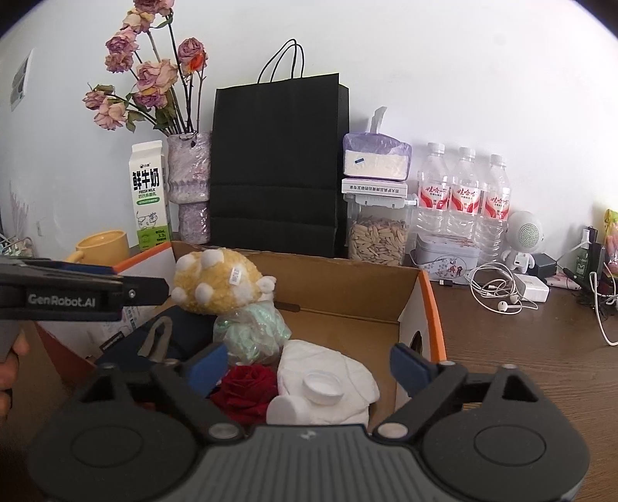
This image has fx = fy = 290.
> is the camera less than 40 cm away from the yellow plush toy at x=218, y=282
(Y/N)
Y
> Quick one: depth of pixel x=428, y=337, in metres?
0.192
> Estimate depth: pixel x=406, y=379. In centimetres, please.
11.3
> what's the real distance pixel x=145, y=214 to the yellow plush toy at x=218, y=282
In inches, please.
16.7
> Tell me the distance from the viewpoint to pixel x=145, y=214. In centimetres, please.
51.9
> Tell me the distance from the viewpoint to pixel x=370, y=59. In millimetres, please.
434
